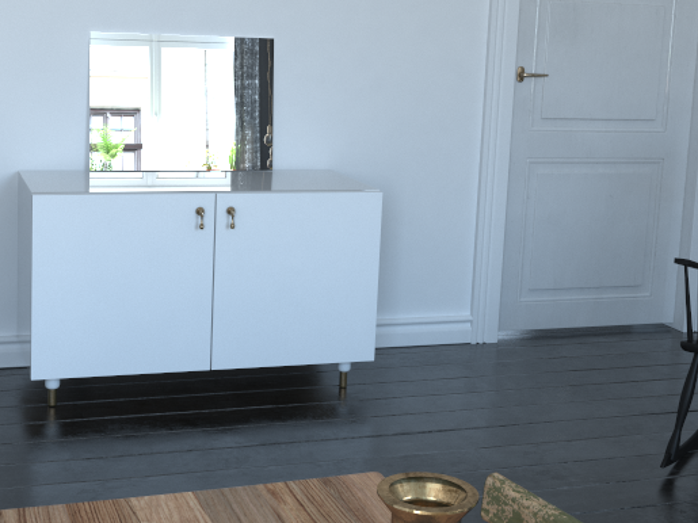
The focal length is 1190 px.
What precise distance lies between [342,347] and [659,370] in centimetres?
137

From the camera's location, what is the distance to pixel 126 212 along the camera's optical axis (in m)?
3.88

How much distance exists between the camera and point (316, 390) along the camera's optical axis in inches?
170

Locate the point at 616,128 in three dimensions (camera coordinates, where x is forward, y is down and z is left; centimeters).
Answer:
(517, -58, -115)

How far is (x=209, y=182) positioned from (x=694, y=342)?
530 centimetres

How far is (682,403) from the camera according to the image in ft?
12.2

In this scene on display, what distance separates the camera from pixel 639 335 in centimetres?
531

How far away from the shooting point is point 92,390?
4193 mm

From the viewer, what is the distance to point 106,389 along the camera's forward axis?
4.21 metres

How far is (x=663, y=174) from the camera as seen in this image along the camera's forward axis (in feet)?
17.4

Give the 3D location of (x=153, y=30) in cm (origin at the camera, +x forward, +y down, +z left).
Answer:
(434, -85, 72)

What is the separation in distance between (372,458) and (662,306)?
222cm

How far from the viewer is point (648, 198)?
529 cm

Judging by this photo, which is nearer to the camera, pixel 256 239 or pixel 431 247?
pixel 256 239

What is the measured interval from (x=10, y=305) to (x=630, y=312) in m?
2.70

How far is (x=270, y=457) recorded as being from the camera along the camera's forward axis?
367 centimetres

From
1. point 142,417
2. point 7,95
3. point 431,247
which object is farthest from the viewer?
point 431,247

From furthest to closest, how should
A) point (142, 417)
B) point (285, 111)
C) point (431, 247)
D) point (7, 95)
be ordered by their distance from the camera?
1. point (431, 247)
2. point (285, 111)
3. point (7, 95)
4. point (142, 417)

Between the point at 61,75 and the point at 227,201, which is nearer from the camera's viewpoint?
the point at 227,201

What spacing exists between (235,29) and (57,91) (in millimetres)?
701

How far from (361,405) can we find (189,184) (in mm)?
4474

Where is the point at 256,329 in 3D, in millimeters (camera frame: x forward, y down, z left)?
(4126, 234, 319)

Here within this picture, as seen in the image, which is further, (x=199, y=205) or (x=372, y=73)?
(x=372, y=73)
